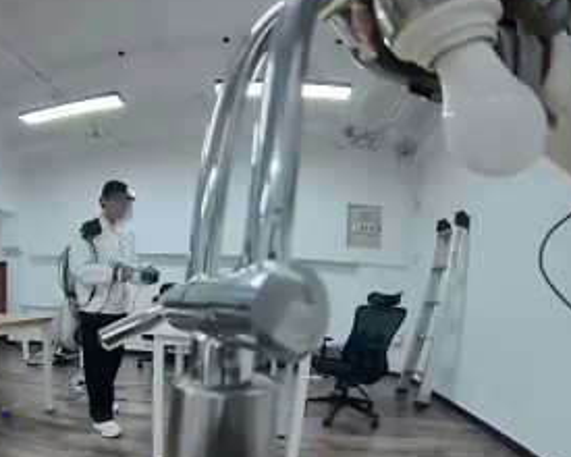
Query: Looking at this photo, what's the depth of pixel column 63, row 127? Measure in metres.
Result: 3.831 metres
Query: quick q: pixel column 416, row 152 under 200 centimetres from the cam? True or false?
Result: false
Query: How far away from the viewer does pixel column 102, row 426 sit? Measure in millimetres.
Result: 1467 millimetres
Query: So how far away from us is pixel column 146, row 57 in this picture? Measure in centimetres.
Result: 313.3 centimetres
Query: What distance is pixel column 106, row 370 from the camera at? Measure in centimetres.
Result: 158.6 centimetres
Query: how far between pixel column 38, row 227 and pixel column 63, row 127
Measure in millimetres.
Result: 1534 millimetres
